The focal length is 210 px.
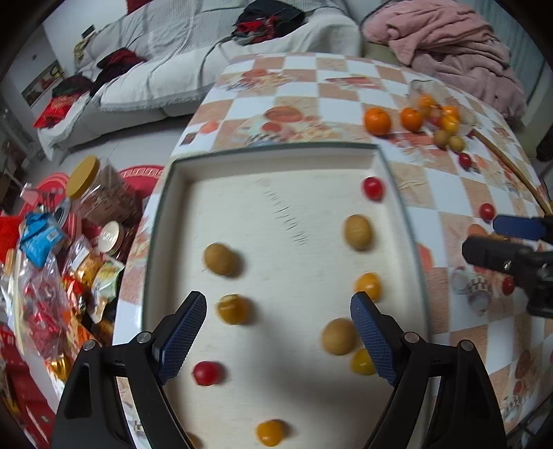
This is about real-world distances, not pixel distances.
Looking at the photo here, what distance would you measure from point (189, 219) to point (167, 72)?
1.005 meters

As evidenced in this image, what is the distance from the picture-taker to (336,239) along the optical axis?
17.7 centimetres

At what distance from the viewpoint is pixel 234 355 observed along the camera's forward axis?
0.143 m

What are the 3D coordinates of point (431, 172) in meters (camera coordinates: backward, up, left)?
(-0.206, 0.079, -0.189)

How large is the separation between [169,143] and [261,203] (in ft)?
3.980

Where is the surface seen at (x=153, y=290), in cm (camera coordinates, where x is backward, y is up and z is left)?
(-14.6, -4.4, 10.0)

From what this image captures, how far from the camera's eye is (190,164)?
0.639 feet

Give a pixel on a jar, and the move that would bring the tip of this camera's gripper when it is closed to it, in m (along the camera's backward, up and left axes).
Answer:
[101,193], offset (-0.187, 0.121, 0.363)

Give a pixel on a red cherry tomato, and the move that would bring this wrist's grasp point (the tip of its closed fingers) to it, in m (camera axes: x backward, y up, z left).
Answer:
[372, 188], offset (-0.049, 0.079, -0.087)

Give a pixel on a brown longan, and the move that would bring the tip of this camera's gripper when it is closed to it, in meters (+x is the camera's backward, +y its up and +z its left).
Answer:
(358,232), offset (-0.024, 0.037, -0.061)

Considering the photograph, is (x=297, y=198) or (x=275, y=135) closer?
(x=297, y=198)

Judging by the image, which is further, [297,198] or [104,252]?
[104,252]

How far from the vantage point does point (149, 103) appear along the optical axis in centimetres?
79.5

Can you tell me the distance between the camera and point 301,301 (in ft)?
0.516

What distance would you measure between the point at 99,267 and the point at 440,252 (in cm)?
55.6

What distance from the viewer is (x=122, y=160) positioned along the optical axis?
1.097 meters

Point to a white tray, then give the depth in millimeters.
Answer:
(162, 221), 169 millimeters

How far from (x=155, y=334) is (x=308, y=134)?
0.824 ft

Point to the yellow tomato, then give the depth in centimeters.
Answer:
[232, 309], 14.1 centimeters

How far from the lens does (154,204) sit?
21.3 centimetres

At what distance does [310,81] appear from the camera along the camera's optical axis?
0.982ft
